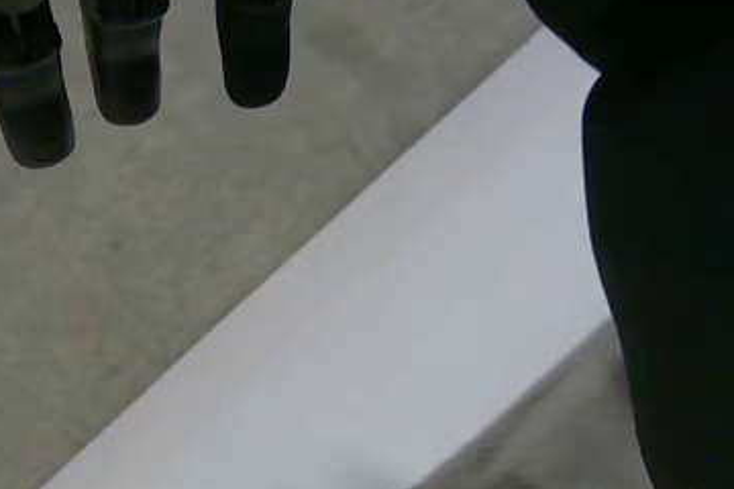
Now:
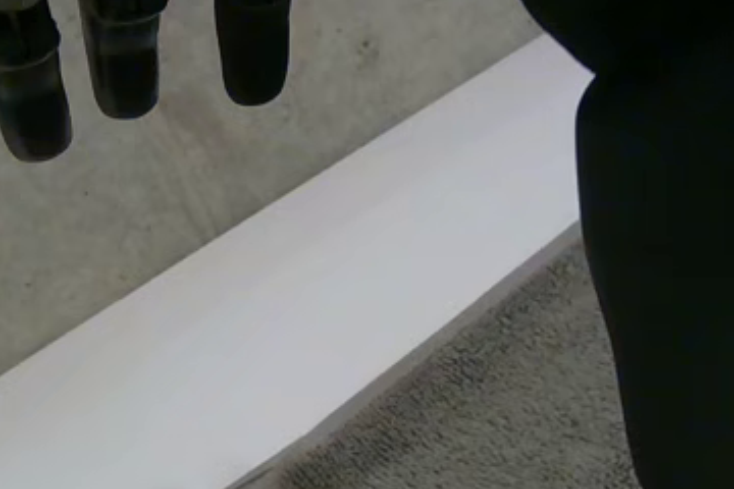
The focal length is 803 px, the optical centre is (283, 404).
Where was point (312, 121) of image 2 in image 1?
[468, 26]
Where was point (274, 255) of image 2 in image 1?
[460, 173]
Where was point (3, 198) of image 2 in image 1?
[172, 167]
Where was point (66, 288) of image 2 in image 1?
[244, 247]
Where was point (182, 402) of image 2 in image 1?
[410, 336]
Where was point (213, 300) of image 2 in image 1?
[406, 231]
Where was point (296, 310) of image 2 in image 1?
[511, 222]
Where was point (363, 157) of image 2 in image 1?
[530, 54]
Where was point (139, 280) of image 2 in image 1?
[314, 227]
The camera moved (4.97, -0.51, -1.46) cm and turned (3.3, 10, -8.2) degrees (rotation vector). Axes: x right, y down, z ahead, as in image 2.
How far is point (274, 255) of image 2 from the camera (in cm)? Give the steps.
Same point in image 1: (460, 173)
Lens distortion: small
Corrected for the turn = (460, 173) rotated by (-3.3, -10, 8.2) degrees = (343, 244)
Shift in x = 343 − 274 = 69 px
Pixels from centre = 343 − 283 = 60 px
Depth = (focal length × move right − pixels from centre × move ahead) ÷ shift = (803 × 4.97 − 60 × (-1.46)) ÷ 69 = (3990.91 − (-87.6)) ÷ 69 = 4078.51 ÷ 69 = 59.1 cm
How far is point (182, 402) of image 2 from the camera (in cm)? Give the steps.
Same point in image 1: (410, 336)
Lens distortion: small
Corrected for the turn = (410, 336) rotated by (-3.3, -10, 8.2) degrees = (274, 391)
Shift in x = 274 − 182 = 92 px
Pixels from centre = 274 − 283 = -9 px
Depth = (focal length × move right − pixels from centre × move ahead) ÷ shift = (803 × 4.97 − (-9) × (-1.46)) ÷ 92 = (3990.91 − 13.14) ÷ 92 = 3977.77 ÷ 92 = 43.2 cm
